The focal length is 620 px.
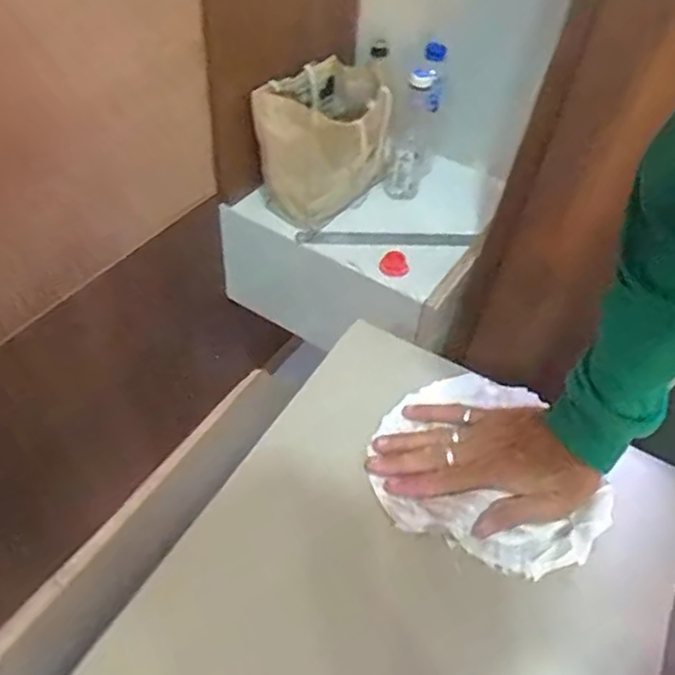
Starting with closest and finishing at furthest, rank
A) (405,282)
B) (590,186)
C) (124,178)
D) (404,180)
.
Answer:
(590,186), (124,178), (405,282), (404,180)

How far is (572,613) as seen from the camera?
42.2 centimetres

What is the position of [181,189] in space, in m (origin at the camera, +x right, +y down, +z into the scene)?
(-0.218, -0.208, 0.859)

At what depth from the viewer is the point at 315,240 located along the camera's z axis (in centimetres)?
89.5

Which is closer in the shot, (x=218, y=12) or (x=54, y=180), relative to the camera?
(x=54, y=180)

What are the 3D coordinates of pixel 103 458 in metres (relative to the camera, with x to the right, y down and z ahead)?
(-0.396, 0.204, 1.047)

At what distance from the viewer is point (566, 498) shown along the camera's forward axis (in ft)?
1.480

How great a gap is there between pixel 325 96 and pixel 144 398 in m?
0.581

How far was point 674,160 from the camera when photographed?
36.4cm

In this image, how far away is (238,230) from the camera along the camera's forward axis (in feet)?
3.146

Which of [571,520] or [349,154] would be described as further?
[349,154]

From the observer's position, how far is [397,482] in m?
0.476

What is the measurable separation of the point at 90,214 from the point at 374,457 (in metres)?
0.494

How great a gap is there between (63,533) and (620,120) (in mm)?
1002

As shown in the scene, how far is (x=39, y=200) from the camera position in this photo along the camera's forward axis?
2.279 ft

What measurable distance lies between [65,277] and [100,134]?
176mm

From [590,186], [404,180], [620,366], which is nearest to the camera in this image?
[620,366]

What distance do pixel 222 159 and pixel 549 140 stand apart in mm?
458

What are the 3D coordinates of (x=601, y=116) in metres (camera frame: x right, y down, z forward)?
(0.285, -0.239, 0.661)

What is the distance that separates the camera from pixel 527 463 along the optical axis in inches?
18.21

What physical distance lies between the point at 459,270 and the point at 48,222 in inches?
20.86

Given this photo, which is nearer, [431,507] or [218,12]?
[431,507]

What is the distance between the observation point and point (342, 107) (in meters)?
0.962
